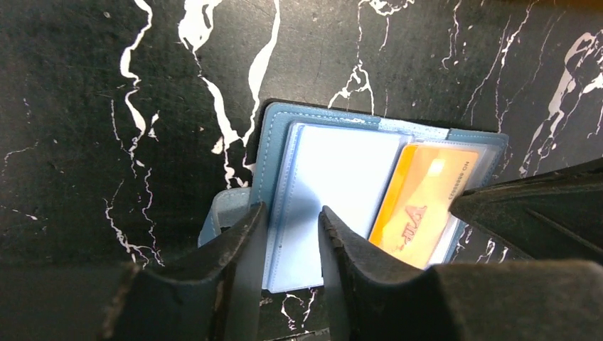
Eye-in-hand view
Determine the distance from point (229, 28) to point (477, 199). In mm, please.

157 millimetres

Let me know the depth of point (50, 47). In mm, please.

99 millimetres

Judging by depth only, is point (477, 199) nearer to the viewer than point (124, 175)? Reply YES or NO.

NO

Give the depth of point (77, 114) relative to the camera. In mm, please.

109 millimetres

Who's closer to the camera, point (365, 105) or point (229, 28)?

point (229, 28)

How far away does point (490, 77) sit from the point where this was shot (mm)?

167 millimetres

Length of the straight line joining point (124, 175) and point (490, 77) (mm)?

189 millimetres

